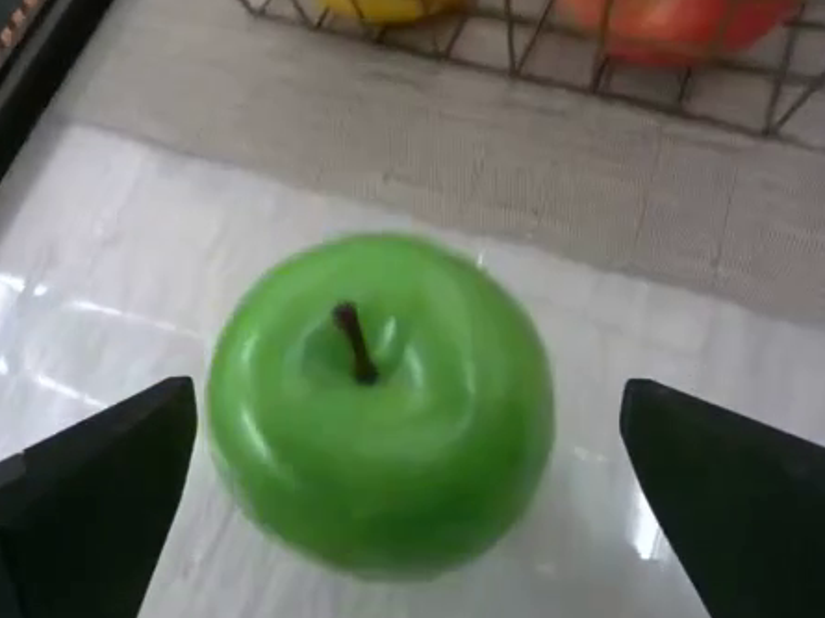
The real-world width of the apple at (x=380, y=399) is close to 3 in.
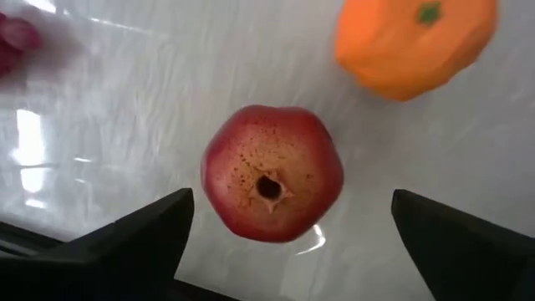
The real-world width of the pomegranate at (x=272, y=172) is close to 3 in.
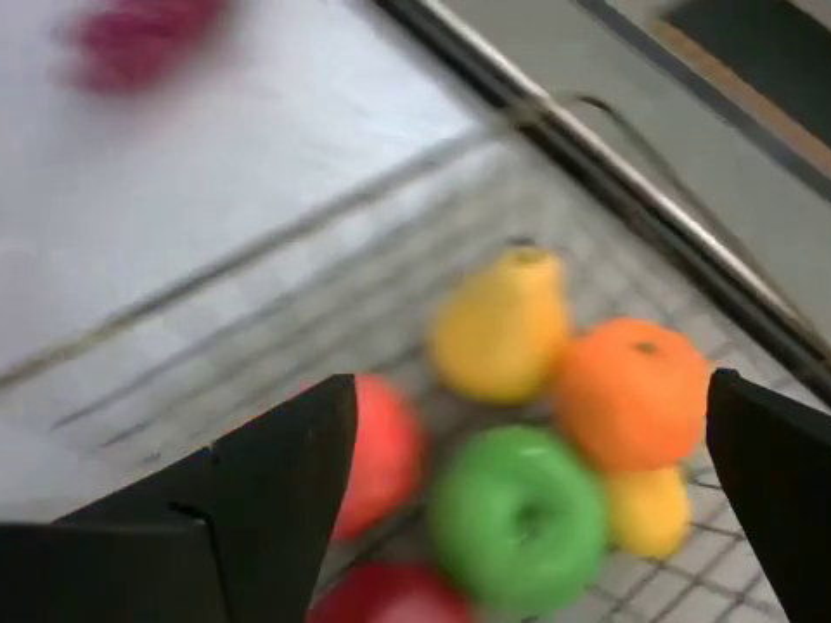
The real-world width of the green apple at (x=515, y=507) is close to 3 in.
